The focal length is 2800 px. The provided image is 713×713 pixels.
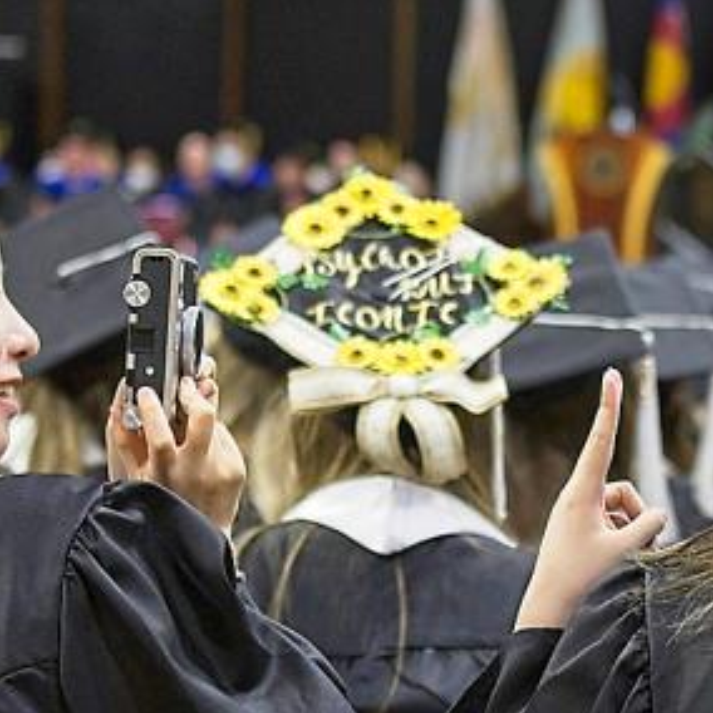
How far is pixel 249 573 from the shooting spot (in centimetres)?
405

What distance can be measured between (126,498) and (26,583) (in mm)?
126

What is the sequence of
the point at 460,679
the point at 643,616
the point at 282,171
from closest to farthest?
the point at 643,616, the point at 460,679, the point at 282,171

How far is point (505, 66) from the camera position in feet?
57.9

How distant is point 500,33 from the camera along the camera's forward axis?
57.9ft

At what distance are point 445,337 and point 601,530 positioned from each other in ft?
5.19

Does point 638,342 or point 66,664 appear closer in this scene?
point 66,664

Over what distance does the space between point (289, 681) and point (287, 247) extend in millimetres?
1728

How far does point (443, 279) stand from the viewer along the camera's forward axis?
14.2 feet

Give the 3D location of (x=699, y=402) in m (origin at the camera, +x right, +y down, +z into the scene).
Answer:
(0.85, 0.11, 6.90)

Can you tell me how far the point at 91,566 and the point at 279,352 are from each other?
5.58 ft

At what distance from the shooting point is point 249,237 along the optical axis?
18.0 ft

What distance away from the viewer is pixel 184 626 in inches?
106

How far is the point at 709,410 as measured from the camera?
6.06 meters

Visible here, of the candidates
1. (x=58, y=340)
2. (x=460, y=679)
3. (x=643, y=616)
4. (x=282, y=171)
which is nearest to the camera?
(x=643, y=616)

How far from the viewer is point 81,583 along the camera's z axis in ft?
8.78

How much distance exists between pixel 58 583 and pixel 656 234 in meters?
12.0

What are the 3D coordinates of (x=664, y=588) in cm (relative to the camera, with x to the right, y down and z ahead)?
(28, 21, 258)

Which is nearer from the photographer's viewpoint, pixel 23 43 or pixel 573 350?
pixel 573 350

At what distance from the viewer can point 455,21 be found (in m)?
18.1

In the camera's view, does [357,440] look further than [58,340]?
No

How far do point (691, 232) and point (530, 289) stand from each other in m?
12.5

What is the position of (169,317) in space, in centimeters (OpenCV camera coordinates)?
(-19, -4, 283)
